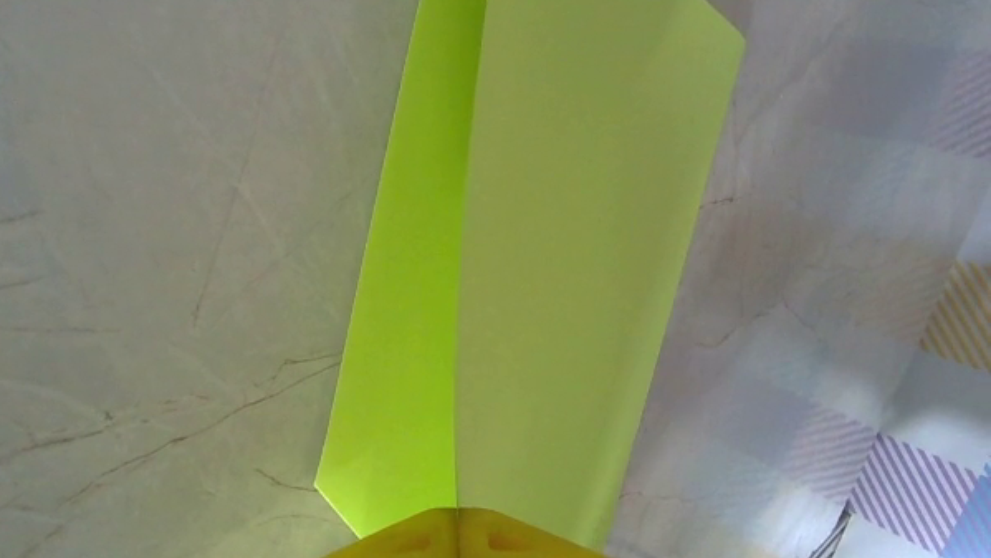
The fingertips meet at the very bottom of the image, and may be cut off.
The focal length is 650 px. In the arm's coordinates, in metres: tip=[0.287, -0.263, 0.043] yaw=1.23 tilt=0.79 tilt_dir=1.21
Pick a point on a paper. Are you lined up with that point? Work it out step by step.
Paper: pixel (560, 230)
Spot straight below the gripper: (366, 475)
Error right in the picture ≈ 0.047 m
Error up in the picture ≈ 0.029 m
Picture right, in the arm's axes = (cos(yaw), sin(yaw)) = (cos(1.23), sin(1.23)) = (0.334, 0.942)
Picture up, in the arm's axes = (-sin(yaw), cos(yaw)) = (-0.942, 0.334)
Move = error right × picture right + error up × picture up = 0.047 × (0.334, 0.942) + 0.029 × (-0.942, 0.334) = (-0.012, 0.054) m
Goal = tip + move = (0.287, -0.263) + (-0.012, 0.054) = (0.275, -0.209) m
Length of the move = √((-0.012)² + 0.054²) = 0.055 m
Lined up (within 0.02 m)? 0.055 ≥ 0.02, so no
